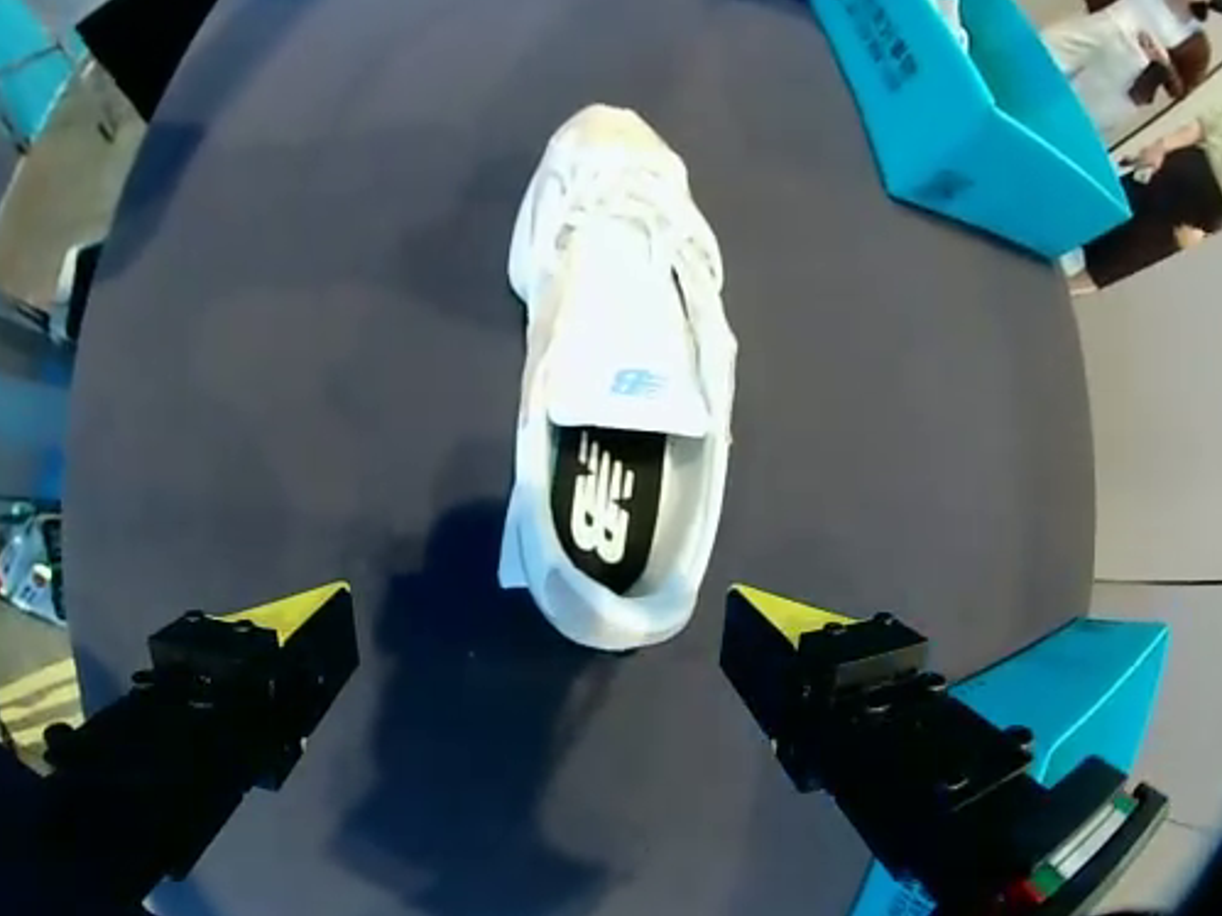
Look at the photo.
closest between the black insole located at [608, 476] and the white shoe located at [613, 268] = the white shoe
the white shoe located at [613, 268] span across = 8 centimeters
width (the tongue located at [623, 368]) = 5 centimeters
